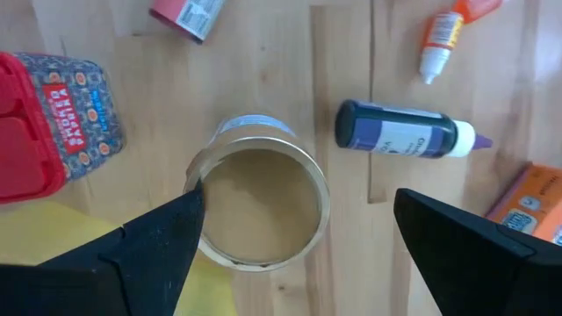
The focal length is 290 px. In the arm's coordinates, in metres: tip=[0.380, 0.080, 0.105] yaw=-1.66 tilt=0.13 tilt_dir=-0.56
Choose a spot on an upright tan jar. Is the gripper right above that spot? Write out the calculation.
Upright tan jar: at (261, 206)
Going straight down, the gripper lands at: (305, 199)
Offset right in the picture ≈ -0.018 m
Offset up in the picture ≈ -0.003 m
Picture right, in the arm's axes = (cos(yaw), sin(yaw)) = (cos(-1.66), sin(-1.66)) = (-0.089, -0.996)
Picture up, in the arm's axes = (-sin(yaw), cos(yaw)) = (0.996, -0.089)
Move = offset right × picture right + offset up × picture up = -0.018 × (-0.089, -0.996) + (-0.003) × (0.996, -0.089) = (-0.001, 0.018) m
Goal = tip + move = (0.380, 0.080) + (-0.001, 0.018) = (0.379, 0.098) m
Length of the move = √((-0.001)² + 0.018²) = 0.018 m
Lined up (within 0.02 m)? 0.018 < 0.02, so yes
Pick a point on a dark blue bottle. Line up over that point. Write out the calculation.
Dark blue bottle: at (399, 134)
Going straight down, the gripper lands at: (305, 199)
Offset right in the picture ≈ 0.075 m
Offset up in the picture ≈ 0.012 m
Picture right, in the arm's axes = (cos(yaw), sin(yaw)) = (cos(-1.66), sin(-1.66)) = (-0.089, -0.996)
Picture up, in the arm's axes = (-sin(yaw), cos(yaw)) = (0.996, -0.089)
Move = offset right × picture right + offset up × picture up = 0.075 × (-0.089, -0.996) + 0.012 × (0.996, -0.089) = (0.005, -0.076) m
Goal = tip + move = (0.380, 0.080) + (0.005, -0.076) = (0.385, 0.004) m
Length of the move = √(0.005² + (-0.076)²) = 0.076 m
Lined up before moving (within 0.02 m)? 0.076 ≥ 0.02, so no
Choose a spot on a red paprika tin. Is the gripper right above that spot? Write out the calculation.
Red paprika tin: at (48, 118)
Going straight down, the gripper lands at: (305, 199)
Offset right in the picture ≈ -0.117 m
Offset up in the picture ≈ 0.029 m
Picture right, in the arm's axes = (cos(yaw), sin(yaw)) = (cos(-1.66), sin(-1.66)) = (-0.089, -0.996)
Picture up, in the arm's axes = (-sin(yaw), cos(yaw)) = (0.996, -0.089)
Move = offset right × picture right + offset up × picture up = -0.117 × (-0.089, -0.996) + 0.029 × (0.996, -0.089) = (0.039, 0.114) m
Goal = tip + move = (0.380, 0.080) + (0.039, 0.114) = (0.419, 0.194) m
Length of the move = √(0.039² + 0.114²) = 0.120 m
Lined up (within 0.02 m)? 0.120 ≥ 0.02, so no
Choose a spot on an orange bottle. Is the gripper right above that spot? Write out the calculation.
Orange bottle: at (439, 36)
Going straight down, the gripper lands at: (305, 199)
Offset right in the picture ≈ 0.106 m
Offset up in the picture ≈ 0.077 m
Picture right, in the arm's axes = (cos(yaw), sin(yaw)) = (cos(-1.66), sin(-1.66)) = (-0.089, -0.996)
Picture up, in the arm's axes = (-sin(yaw), cos(yaw)) = (0.996, -0.089)
Move = offset right × picture right + offset up × picture up = 0.106 × (-0.089, -0.996) + 0.077 × (0.996, -0.089) = (0.067, -0.112) m
Goal = tip + move = (0.380, 0.080) + (0.067, -0.112) = (0.447, -0.032) m
Length of the move = √(0.067² + (-0.112)²) = 0.131 m
Lined up (within 0.02 m)? 0.131 ≥ 0.02, so no
